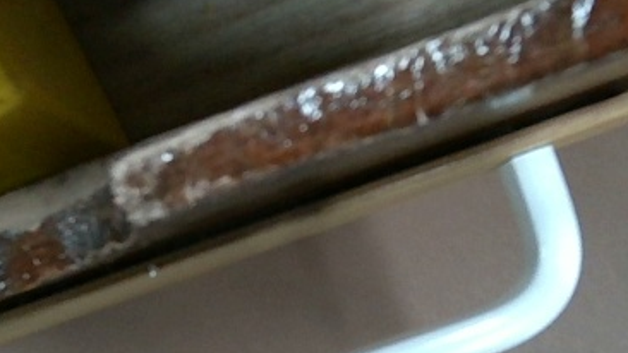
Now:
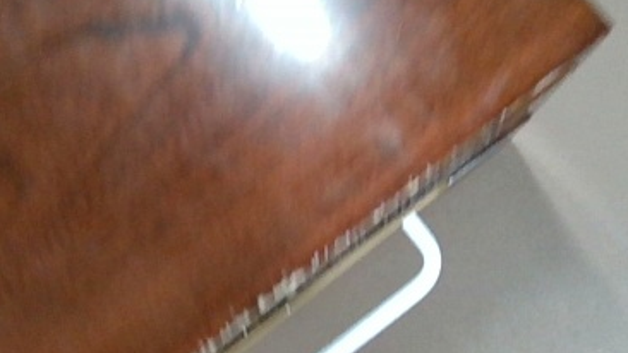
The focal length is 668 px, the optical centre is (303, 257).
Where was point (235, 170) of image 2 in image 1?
out of view
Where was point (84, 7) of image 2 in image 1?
out of view
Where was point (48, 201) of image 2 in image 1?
out of view
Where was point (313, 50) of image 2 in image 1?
out of view
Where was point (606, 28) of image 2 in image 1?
out of view
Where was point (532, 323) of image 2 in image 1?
out of view
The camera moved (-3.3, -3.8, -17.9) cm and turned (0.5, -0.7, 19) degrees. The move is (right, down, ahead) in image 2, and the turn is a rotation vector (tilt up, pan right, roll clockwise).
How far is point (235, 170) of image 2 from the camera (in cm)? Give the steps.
Same point in image 1: out of view, so can't triangulate
Depth ≈ 24.5 cm
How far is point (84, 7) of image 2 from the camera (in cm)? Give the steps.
Same point in image 1: out of view, so can't triangulate
Depth ≈ 25.4 cm
